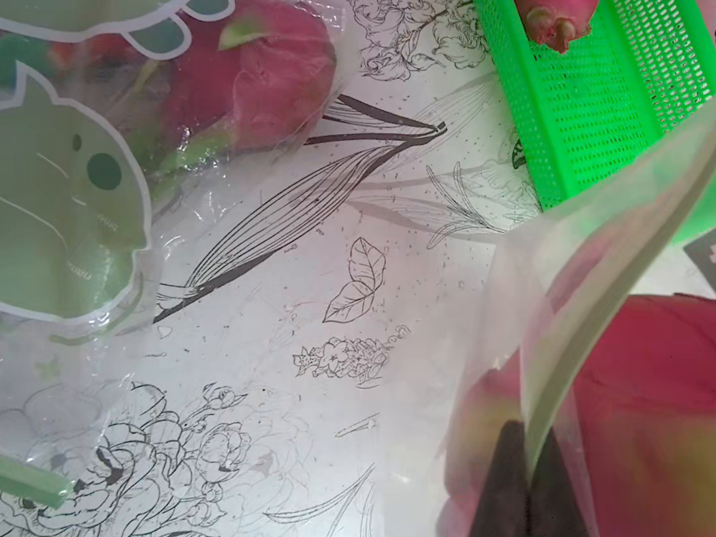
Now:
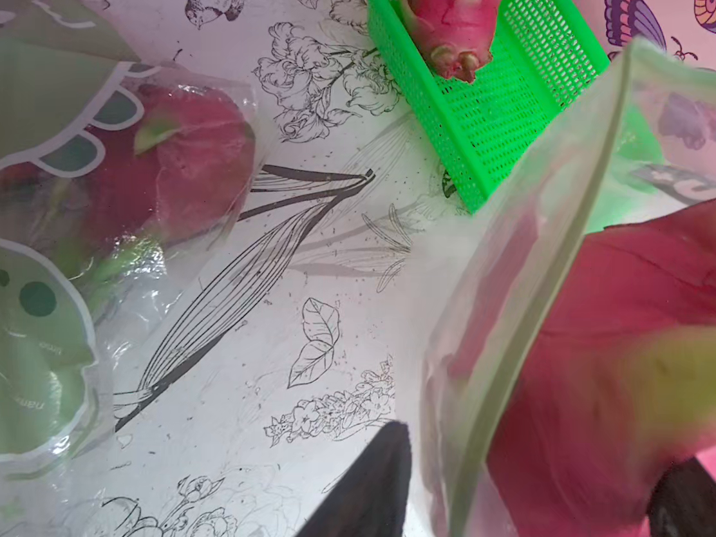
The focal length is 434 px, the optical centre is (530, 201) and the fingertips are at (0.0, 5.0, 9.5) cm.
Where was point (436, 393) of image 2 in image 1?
[468, 379]
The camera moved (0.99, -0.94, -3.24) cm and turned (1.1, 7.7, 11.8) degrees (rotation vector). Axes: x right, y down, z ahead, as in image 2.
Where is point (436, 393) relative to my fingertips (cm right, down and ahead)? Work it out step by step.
Match in image 1: (468, 379)
Lens distortion: small, but non-square pixels can throw off triangulation
Depth by eye ~ 10.7 cm
Right of the camera ~ -2.3 cm
Down from the camera ~ 4.4 cm
From the fingertips = (right, down, depth) - fingertips = (-2.3, 4.4, 10.7) - (0.0, 5.0, 9.5) = (-2.3, -0.6, 1.2) cm
Between the fingers? maybe
